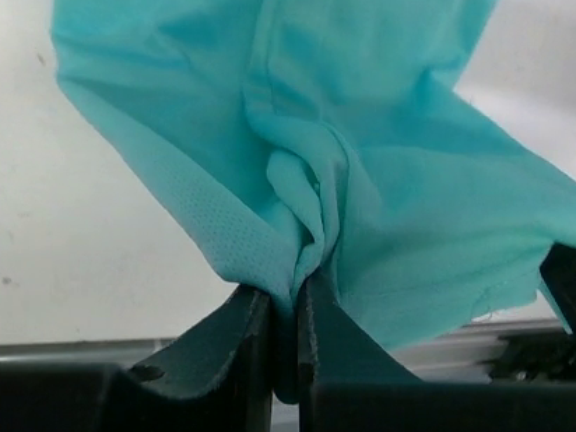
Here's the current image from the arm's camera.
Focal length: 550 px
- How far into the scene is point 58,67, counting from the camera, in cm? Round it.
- Approximately 23 cm.
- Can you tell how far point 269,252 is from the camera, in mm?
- Roughly 132 mm from the viewpoint.
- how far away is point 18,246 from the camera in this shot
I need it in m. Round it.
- I'd say 0.27 m.
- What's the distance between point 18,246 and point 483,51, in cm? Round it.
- They're about 26 cm apart.
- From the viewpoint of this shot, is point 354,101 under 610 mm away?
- Yes.
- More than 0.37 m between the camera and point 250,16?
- No.
